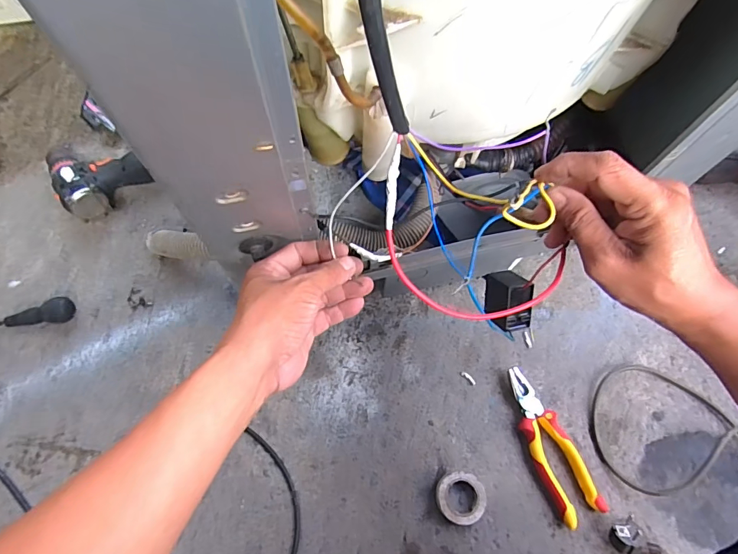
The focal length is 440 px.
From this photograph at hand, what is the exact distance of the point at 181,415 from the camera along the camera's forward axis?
265mm

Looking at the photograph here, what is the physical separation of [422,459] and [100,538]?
0.435 m

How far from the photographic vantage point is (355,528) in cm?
54.9

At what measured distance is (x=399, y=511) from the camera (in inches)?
21.94

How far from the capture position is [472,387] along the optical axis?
0.616m

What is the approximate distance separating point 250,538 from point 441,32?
23.00 inches

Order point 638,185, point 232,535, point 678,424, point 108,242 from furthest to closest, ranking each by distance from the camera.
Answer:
point 108,242 > point 678,424 > point 232,535 > point 638,185

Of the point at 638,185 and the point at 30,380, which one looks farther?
the point at 30,380

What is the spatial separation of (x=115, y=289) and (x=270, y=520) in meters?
0.400

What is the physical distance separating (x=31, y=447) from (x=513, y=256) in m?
0.708

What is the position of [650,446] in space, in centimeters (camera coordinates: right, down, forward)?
(38.3, 23.0, 59.7)

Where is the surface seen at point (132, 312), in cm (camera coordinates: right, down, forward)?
(-35.0, 5.2, 64.9)

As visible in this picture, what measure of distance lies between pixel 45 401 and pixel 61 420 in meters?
0.036

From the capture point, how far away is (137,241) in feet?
2.260

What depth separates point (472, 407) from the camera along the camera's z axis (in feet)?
1.995

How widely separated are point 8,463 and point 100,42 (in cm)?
61.1

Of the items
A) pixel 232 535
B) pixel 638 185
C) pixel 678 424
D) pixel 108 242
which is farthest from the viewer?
pixel 108 242

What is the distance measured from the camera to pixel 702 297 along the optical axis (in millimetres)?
270

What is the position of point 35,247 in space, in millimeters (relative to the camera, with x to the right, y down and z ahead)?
(-517, -45, 678)

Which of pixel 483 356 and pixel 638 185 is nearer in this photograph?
pixel 638 185

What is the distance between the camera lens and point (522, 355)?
0.634 m

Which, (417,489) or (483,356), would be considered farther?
(483,356)

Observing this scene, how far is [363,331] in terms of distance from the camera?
64.5 cm
